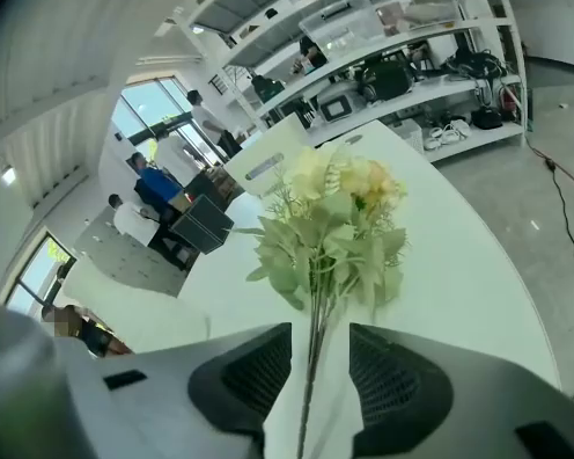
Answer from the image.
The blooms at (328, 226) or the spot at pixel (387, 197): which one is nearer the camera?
the blooms at (328, 226)
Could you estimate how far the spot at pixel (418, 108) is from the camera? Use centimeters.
111.8 centimeters
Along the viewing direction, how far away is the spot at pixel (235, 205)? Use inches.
24.4 inches
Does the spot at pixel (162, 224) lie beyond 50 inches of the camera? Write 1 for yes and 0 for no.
1
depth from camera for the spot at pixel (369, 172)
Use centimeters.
14.0 centimeters
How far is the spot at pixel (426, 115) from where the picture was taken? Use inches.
43.9 inches
